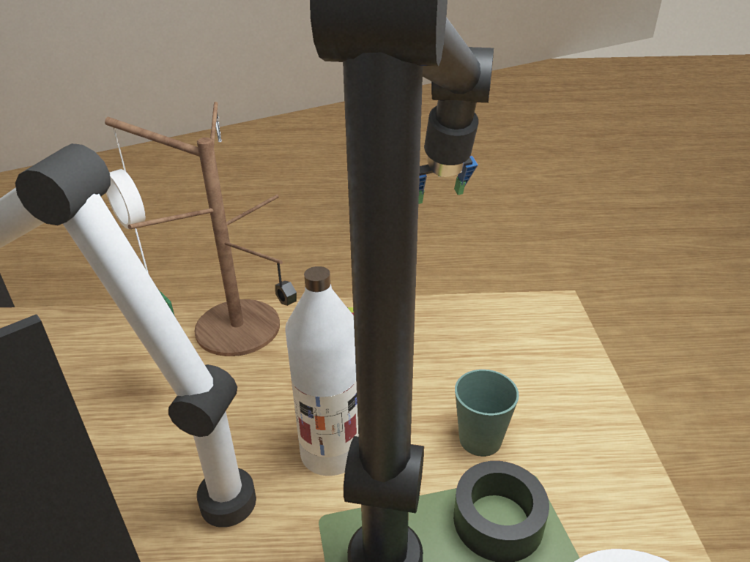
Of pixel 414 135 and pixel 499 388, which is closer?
pixel 414 135

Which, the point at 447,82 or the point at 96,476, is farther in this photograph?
the point at 447,82

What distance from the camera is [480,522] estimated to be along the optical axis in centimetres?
74.9

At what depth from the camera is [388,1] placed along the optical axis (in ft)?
1.157

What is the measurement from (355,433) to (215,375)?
0.228m

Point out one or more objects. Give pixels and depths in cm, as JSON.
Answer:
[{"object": "cup", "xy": [485, 399], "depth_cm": 91.2}]

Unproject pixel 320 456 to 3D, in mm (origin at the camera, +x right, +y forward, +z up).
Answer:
(-74, 844, -238)

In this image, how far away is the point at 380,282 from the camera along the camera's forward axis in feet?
1.564

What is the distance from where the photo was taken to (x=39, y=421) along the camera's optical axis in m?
0.380

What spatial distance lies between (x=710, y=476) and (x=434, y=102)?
293.7 centimetres

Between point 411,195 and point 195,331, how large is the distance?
2.484ft

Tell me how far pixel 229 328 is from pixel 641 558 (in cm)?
72.2

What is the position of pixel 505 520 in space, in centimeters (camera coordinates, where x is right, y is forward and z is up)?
(16.8, 80.4, -30.8)

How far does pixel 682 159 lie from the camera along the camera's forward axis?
327.1cm

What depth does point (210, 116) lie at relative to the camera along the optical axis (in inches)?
143.99

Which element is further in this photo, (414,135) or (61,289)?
(61,289)

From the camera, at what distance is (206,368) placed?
27.60 inches

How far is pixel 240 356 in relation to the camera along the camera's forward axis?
1.067 meters
